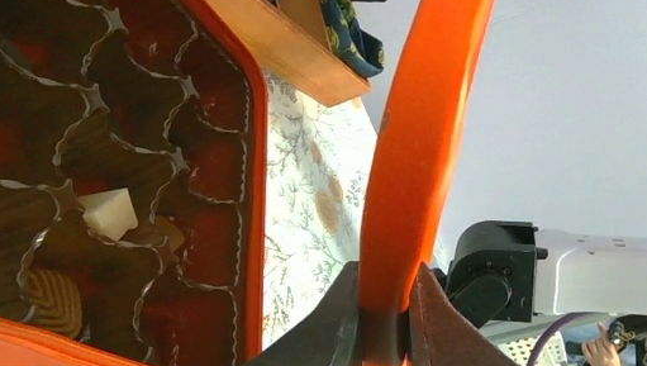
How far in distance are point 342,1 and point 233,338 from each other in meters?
0.395

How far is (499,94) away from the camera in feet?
2.288

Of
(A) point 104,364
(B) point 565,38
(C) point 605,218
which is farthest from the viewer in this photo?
(C) point 605,218

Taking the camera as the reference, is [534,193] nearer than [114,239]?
No

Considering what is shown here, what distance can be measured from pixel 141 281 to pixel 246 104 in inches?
4.98

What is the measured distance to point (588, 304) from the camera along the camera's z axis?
396 millimetres

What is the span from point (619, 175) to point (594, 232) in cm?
9.1

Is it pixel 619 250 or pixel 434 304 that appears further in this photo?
pixel 619 250

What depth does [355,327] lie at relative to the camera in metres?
0.100

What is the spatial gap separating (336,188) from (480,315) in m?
0.180

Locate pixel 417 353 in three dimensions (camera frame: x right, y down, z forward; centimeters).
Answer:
(1.5, 2.7, 8.4)

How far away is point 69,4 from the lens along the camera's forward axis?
221 mm

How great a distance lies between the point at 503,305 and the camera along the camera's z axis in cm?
40.5

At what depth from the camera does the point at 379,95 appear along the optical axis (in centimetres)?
73.9

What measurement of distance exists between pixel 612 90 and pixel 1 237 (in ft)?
2.240

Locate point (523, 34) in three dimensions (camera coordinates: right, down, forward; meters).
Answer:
(0.252, -0.187, 0.662)

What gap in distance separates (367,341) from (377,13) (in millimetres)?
641

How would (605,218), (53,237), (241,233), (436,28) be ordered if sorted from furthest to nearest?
(605,218) > (241,233) > (53,237) > (436,28)

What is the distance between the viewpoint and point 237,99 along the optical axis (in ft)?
1.000

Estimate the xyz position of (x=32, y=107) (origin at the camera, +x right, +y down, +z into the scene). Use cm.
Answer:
(-9.9, -2.6, 20.1)

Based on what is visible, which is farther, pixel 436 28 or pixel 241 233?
pixel 241 233

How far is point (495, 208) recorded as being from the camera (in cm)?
75.6

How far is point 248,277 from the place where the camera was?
0.243m
